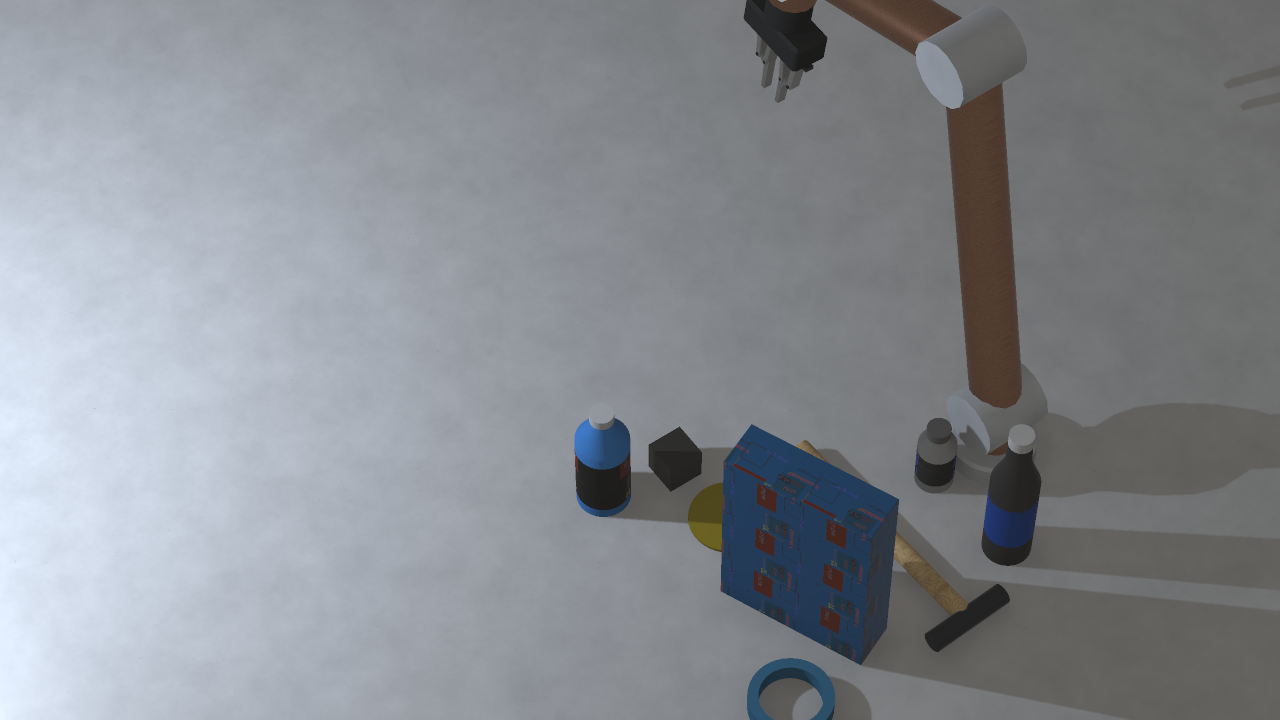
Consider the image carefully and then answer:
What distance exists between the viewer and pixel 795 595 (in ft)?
13.306

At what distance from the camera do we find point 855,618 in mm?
4016

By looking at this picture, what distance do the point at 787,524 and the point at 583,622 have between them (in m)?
0.318

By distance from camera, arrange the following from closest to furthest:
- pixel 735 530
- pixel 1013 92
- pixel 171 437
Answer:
1. pixel 735 530
2. pixel 171 437
3. pixel 1013 92

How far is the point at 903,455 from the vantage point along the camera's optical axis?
4264 millimetres

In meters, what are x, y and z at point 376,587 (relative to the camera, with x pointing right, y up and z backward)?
(-0.314, -0.271, -4.156)

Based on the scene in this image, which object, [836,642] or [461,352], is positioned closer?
[836,642]

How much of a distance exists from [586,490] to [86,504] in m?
0.609

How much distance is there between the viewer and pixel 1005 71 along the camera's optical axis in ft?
12.447

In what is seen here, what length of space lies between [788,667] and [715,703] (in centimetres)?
9.5

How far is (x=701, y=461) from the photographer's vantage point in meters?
4.228

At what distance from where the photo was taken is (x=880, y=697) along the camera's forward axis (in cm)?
406.3

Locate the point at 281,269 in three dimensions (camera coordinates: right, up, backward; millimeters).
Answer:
(-456, 115, -4439)

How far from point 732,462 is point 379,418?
56.9cm

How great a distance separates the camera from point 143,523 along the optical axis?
421.2 centimetres

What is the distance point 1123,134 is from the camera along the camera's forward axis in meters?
4.562

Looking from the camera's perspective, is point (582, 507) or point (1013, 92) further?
point (1013, 92)
